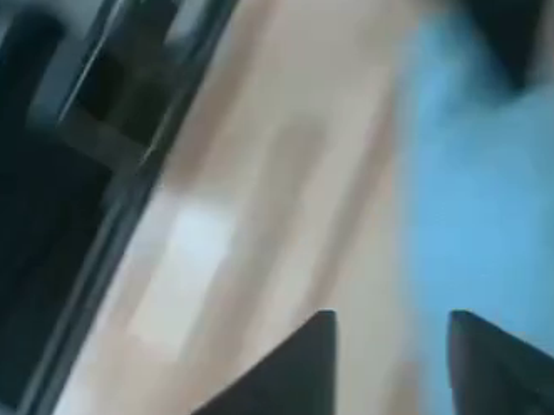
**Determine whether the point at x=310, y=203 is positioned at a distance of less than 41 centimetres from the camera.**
Yes

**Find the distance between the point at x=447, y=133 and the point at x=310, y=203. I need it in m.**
0.059 metres

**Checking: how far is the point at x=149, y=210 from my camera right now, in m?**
0.259 metres

